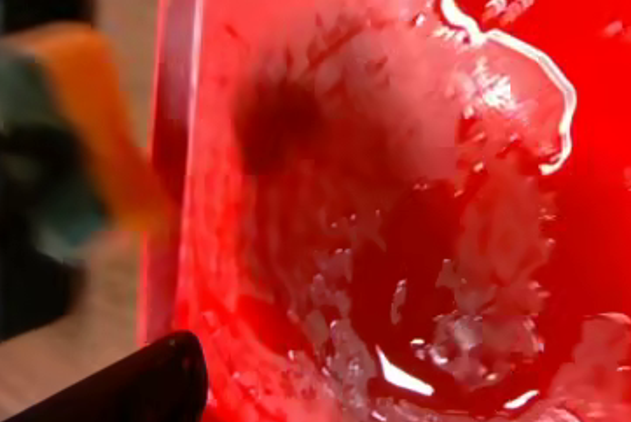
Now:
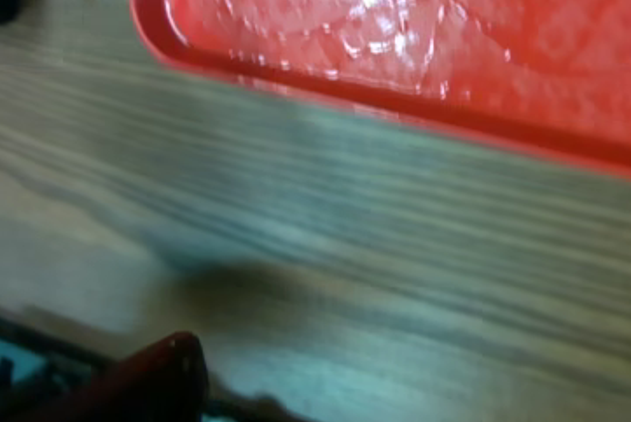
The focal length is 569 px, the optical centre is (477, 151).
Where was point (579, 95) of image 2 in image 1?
out of view
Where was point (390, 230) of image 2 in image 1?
out of view
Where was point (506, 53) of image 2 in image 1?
out of view
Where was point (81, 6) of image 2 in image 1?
[113, 320]
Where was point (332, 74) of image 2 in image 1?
out of view
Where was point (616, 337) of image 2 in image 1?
out of view
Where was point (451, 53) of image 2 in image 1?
out of view
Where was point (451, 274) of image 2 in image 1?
out of view
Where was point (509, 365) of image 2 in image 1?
out of view
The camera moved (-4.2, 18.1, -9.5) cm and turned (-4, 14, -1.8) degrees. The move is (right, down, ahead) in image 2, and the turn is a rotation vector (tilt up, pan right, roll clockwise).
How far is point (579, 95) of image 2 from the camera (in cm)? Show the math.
Same point in image 1: out of view, so can't triangulate
Depth by eye ≈ 29.3 cm
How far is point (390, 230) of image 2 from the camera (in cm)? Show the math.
Same point in image 1: out of view, so can't triangulate
Depth by eye ≈ 33.4 cm
